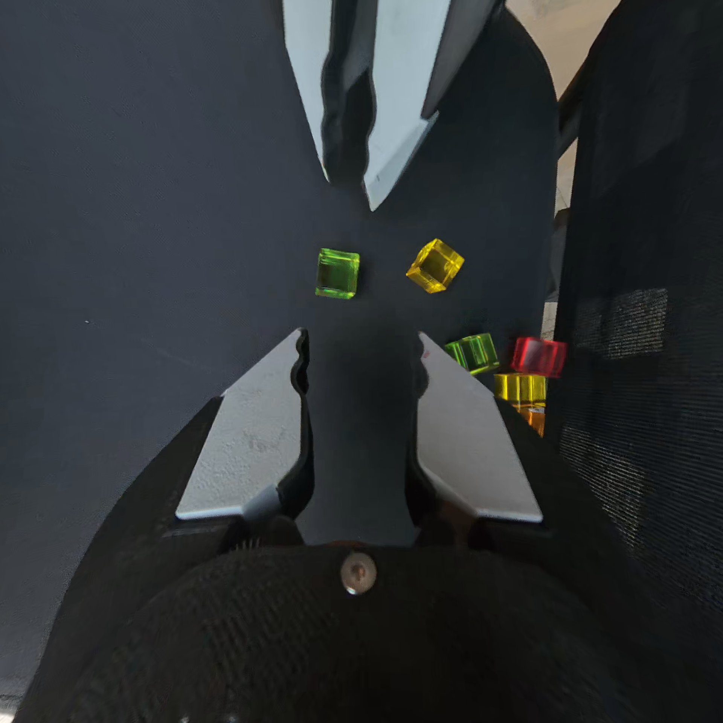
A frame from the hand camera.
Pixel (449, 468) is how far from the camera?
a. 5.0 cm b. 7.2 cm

b

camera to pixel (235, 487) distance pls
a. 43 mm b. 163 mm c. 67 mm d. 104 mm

c

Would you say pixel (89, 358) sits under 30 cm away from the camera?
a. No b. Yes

b

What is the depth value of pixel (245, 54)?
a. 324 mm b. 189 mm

b

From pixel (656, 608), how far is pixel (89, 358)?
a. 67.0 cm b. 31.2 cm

b

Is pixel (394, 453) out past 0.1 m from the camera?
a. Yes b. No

a

